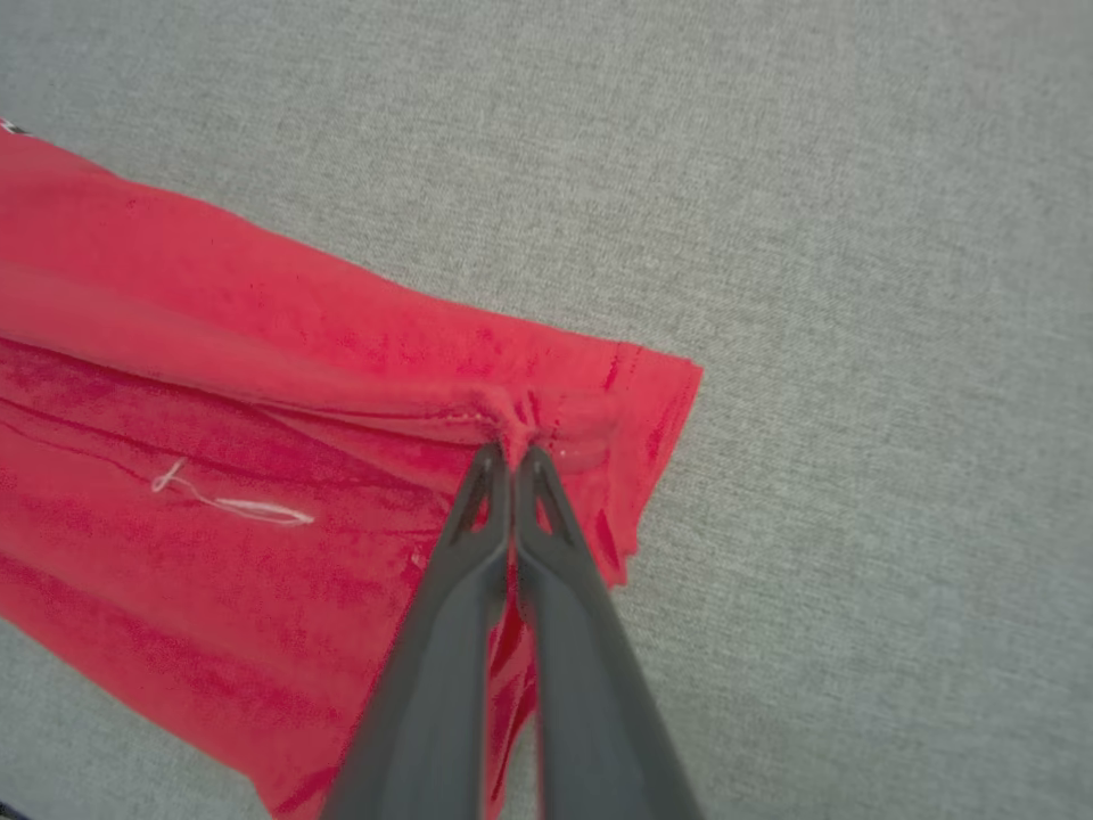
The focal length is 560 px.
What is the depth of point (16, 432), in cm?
16.6
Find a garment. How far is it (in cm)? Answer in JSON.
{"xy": [129, 408], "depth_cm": 16.1}
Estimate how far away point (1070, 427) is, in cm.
14.0
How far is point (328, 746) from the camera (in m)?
0.140
